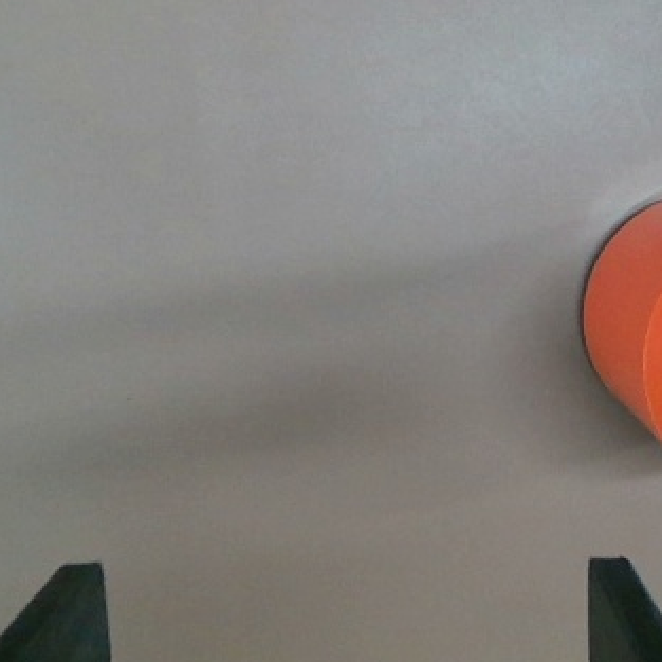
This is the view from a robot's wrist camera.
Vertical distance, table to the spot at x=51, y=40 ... 0.000 meters
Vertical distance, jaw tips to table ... 0.471 meters
